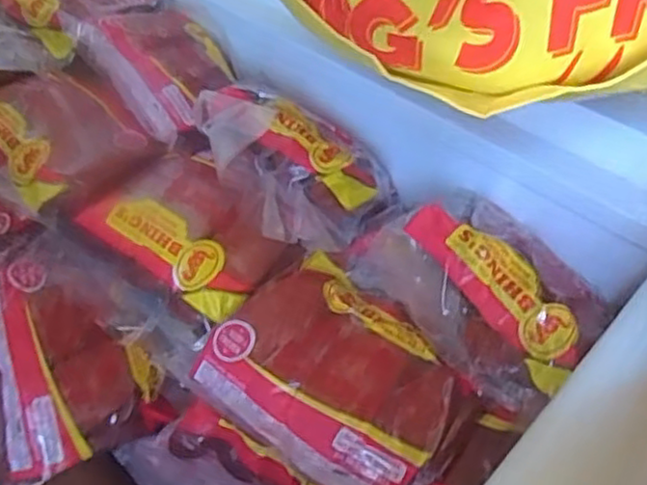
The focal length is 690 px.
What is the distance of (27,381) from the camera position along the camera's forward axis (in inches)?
13.87

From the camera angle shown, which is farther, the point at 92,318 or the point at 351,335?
the point at 92,318

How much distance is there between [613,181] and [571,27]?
0.569 feet

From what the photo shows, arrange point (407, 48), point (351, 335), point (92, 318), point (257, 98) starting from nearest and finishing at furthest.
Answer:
1. point (407, 48)
2. point (351, 335)
3. point (92, 318)
4. point (257, 98)

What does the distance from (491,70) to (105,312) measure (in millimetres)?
251

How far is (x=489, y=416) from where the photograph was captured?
13.07 inches

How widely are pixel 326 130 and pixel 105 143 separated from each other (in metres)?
0.138

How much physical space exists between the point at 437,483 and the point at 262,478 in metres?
0.088

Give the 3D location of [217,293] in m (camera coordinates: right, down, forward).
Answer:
(-0.057, 0.028, 0.367)

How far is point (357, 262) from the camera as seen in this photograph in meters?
0.383

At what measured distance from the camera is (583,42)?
0.761ft

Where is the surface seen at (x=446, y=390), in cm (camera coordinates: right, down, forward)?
(5.6, 6.8, 31.7)

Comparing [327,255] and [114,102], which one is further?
[114,102]

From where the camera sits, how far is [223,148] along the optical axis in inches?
14.99

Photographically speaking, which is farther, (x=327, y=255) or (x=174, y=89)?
(x=174, y=89)

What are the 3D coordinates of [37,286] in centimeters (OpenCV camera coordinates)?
(-16.1, 2.5, 37.9)

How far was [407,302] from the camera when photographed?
1.185 ft

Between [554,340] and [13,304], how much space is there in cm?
28.2

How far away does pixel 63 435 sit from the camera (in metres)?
0.350

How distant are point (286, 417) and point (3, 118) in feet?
0.885

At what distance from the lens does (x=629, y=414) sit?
0.251 m

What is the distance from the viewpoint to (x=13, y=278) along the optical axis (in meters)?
0.376

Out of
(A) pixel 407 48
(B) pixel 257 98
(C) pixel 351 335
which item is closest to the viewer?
(A) pixel 407 48
